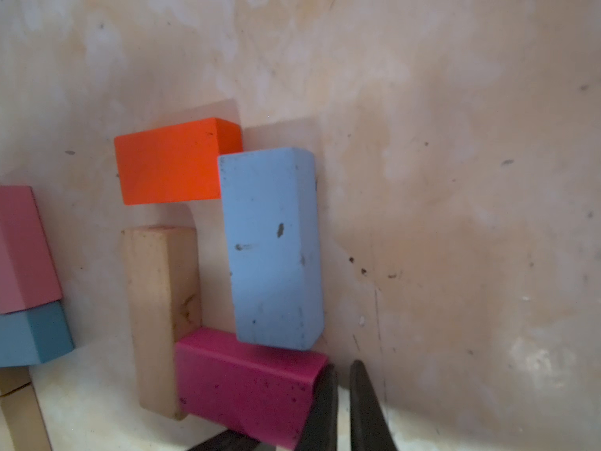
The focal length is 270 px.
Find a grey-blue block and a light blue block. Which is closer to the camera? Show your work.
Grey-blue block: at (24, 337), depth: about 13.9 cm
Light blue block: at (268, 191), depth: about 8.3 cm
Comparison: 8.3 < 13.9
Answer: light blue block
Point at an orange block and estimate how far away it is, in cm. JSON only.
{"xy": [166, 158], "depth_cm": 9.6}
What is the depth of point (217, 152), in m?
0.089
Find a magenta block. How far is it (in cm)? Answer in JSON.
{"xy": [247, 386], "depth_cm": 9.5}
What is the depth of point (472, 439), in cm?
8.8
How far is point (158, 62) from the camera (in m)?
0.107
